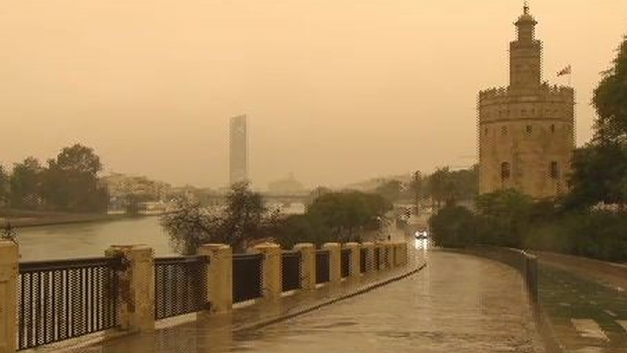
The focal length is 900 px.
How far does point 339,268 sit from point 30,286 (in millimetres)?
16689

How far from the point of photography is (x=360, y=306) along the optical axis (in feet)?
60.4

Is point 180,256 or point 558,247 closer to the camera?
point 180,256

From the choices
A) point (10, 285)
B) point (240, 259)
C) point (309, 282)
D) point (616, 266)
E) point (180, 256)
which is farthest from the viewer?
point (616, 266)

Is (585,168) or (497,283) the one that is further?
(585,168)

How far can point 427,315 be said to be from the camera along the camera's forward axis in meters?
16.7

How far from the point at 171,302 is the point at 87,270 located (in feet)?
9.09

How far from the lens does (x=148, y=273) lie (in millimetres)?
13078

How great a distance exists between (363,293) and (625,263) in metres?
22.6

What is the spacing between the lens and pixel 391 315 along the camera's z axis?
16476 millimetres

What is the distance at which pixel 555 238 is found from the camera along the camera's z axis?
59.8 metres

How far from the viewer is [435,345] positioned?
12429 millimetres

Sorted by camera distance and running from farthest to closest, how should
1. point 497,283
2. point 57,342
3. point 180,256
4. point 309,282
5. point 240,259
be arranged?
1. point 497,283
2. point 309,282
3. point 240,259
4. point 180,256
5. point 57,342

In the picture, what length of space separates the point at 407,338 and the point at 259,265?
20.7ft

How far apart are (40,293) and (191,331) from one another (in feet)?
9.84

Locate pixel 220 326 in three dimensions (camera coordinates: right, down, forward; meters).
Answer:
(-1.46, 2.34, 13.99)

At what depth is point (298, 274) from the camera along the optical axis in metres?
22.4

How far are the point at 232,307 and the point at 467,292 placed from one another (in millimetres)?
8809

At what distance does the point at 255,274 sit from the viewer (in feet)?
61.0

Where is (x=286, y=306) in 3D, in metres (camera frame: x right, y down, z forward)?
(-0.52, 2.53, 17.44)

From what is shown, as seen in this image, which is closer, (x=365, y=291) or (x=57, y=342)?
(x=57, y=342)

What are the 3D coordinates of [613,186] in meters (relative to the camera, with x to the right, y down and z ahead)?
(16.99, 0.59, 50.82)

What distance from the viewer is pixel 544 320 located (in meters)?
15.9
